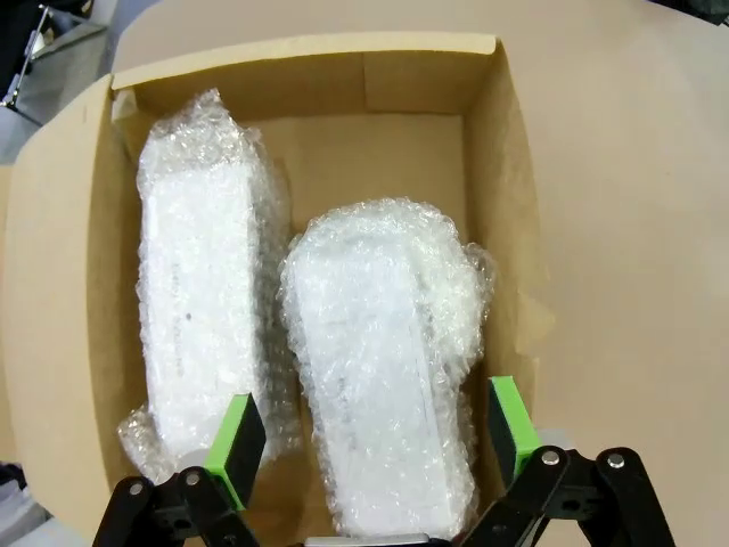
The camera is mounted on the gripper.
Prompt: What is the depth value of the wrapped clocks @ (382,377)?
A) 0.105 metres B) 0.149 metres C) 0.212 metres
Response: B

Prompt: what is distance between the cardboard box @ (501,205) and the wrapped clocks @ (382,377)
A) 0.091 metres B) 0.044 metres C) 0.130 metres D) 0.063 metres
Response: A

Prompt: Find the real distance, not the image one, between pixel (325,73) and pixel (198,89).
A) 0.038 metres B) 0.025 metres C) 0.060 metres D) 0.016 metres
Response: C

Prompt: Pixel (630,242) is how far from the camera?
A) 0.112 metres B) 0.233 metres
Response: B

